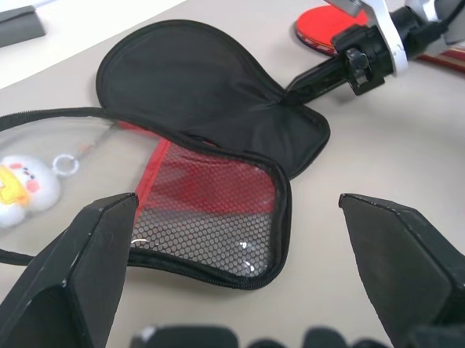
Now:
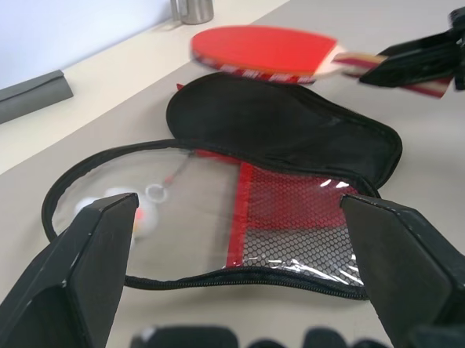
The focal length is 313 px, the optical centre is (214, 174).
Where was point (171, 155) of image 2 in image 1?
[90, 125]
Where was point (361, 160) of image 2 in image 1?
[282, 146]
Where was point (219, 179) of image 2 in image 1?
[134, 154]
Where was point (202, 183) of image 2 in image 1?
[117, 157]
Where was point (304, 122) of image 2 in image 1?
[236, 101]
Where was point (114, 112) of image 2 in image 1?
[42, 71]
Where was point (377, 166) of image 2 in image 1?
[297, 154]
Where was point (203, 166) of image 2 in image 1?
[122, 139]
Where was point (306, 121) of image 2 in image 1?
[238, 100]
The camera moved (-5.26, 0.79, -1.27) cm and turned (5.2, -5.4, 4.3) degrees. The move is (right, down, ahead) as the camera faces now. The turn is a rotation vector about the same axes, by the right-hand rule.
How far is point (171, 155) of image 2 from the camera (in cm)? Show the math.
Match in image 1: (90, 125)
Lens distortion: small
Corrected for the turn = (90, 125) rotated by (-5.2, 5.4, -4.3) degrees = (122, 163)
Disparity in x = 122 − 171 = -49 px
Pixels from centre = 122 − 214 = -92 px
Depth = (focal length × move right − pixels from centre × move ahead) ÷ disparity = (313 × (-5.26) − (-92) × (-1.27)) ÷ (-49) = (-1646.38 − 116.84) ÷ (-49) = -1763.22 ÷ (-49) = 36.0 cm
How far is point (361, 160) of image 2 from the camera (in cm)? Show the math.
Match in image 1: (282, 146)
Lens distortion: small
Corrected for the turn = (282, 146) rotated by (-5.2, 5.4, -4.3) degrees = (312, 168)
Disparity in x = 312 − 361 = -49 px
Pixels from centre = 312 − 214 = 98 px
Depth = (focal length × move right − pixels from centre × move ahead) ÷ disparity = (313 × (-5.26) − 98 × (-1.27)) ÷ (-49) = (-1646.38 − (-124.46)) ÷ (-49) = -1521.92 ÷ (-49) = 31.1 cm
